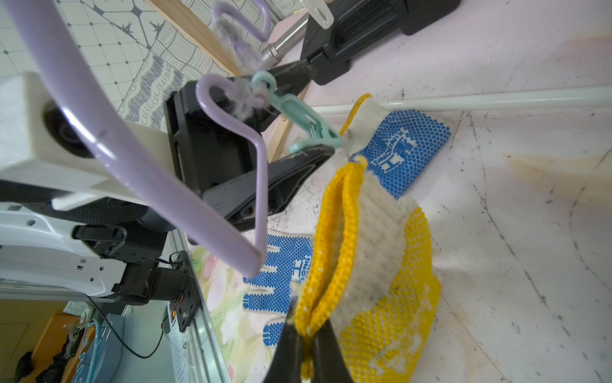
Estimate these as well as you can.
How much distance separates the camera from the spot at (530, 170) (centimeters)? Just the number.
17
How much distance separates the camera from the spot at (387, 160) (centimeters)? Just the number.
25
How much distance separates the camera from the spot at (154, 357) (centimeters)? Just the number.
49
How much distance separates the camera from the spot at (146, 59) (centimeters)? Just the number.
59
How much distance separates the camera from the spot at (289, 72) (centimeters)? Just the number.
13
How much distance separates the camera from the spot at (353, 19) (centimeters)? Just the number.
33
